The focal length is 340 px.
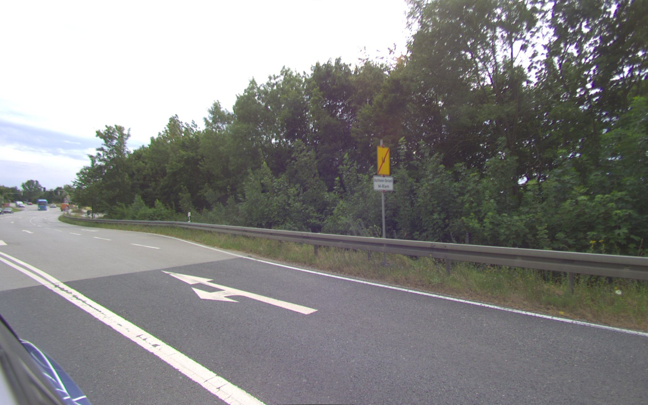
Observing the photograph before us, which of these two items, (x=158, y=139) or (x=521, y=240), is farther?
(x=158, y=139)

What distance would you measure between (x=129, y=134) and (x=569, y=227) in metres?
42.7

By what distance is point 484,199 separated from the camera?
8653mm

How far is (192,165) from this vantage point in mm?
35343

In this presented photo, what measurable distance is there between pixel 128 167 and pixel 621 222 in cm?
5078

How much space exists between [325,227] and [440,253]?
18.9ft

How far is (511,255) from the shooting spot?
18.4 ft

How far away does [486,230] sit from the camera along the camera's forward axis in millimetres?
7665

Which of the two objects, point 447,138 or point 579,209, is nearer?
point 579,209

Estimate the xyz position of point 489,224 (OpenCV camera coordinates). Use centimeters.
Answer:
(389, 52, 770)

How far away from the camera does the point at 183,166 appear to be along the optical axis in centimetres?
3398

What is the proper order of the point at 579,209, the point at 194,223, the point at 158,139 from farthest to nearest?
the point at 158,139 > the point at 194,223 > the point at 579,209

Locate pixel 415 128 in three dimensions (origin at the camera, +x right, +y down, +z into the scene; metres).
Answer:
(4.28, -3.16, 14.90)

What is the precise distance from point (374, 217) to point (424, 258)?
2721 millimetres

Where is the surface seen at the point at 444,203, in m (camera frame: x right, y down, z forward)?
(3.34, 0.06, 8.94)

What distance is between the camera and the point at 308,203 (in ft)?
46.8

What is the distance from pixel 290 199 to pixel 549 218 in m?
9.33

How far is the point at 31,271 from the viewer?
7.92m

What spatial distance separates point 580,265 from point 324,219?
9.09m

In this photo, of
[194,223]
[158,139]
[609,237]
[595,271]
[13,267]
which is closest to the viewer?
[595,271]

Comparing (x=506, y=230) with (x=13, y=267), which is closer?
(x=506, y=230)

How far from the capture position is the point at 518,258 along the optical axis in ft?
18.0

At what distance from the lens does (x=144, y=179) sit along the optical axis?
44492mm
